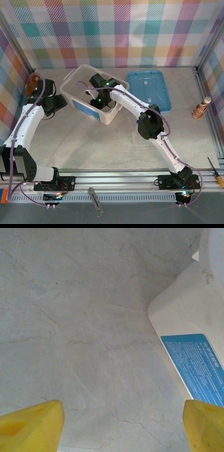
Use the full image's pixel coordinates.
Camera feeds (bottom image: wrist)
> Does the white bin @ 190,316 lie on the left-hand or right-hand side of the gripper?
Right.
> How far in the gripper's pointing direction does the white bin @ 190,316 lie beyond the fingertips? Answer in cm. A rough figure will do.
Around 8 cm.
